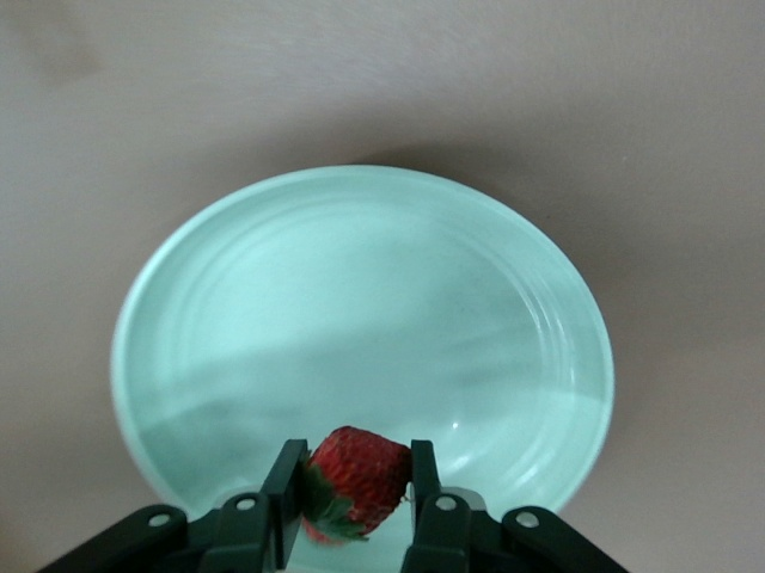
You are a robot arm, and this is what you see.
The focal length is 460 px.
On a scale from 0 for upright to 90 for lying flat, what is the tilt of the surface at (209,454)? Roughly 53°.
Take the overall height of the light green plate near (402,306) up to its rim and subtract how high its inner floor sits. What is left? Roughly 2.4 cm.
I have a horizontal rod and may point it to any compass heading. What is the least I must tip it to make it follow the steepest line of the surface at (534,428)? Roughly 31°.
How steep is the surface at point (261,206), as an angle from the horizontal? Roughly 45°.
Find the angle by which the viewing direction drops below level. Roughly 68°.
